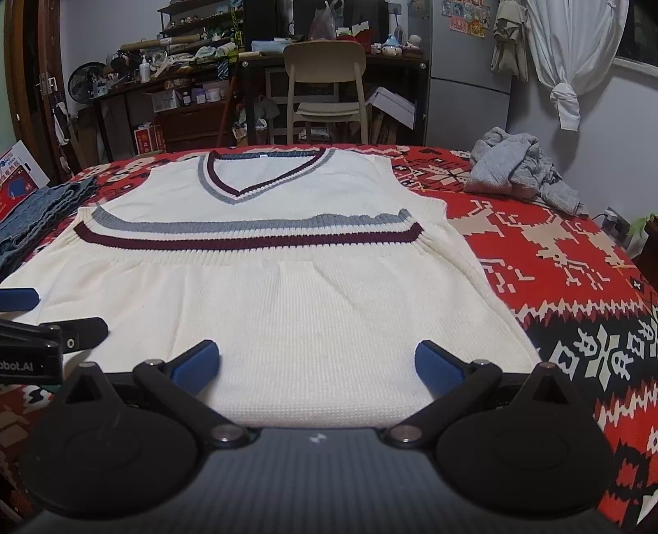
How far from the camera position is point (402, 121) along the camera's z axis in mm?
1478

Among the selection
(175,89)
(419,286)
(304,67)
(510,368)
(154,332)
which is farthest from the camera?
(175,89)

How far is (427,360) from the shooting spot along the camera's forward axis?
0.397ft

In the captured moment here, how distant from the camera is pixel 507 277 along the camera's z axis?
0.691 feet

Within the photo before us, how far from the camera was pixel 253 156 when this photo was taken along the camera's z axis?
18.11 inches

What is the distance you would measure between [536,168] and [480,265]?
0.260 meters

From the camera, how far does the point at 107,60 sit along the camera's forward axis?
4.881ft

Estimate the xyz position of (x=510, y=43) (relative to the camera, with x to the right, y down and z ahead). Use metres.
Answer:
(0.957, -1.120, 0.952)

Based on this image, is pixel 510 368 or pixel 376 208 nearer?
pixel 510 368

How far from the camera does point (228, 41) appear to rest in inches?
56.32

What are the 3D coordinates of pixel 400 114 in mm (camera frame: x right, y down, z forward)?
(452, -841, 1451)

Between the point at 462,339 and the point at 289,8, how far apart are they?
6.886 feet

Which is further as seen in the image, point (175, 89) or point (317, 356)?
point (175, 89)

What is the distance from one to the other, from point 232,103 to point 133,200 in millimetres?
1523

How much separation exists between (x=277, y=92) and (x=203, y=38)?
665 mm

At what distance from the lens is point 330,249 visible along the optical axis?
220 mm

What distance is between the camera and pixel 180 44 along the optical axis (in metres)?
1.449

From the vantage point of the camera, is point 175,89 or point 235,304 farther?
point 175,89

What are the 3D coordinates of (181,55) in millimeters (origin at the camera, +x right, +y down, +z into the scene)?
(-844, -1344, 1420)

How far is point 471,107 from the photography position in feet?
4.342

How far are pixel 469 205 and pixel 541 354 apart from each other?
0.210 meters

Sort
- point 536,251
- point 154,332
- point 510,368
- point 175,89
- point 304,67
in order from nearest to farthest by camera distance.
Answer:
point 510,368 → point 154,332 → point 536,251 → point 304,67 → point 175,89

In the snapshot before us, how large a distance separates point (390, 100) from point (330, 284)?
156.2cm
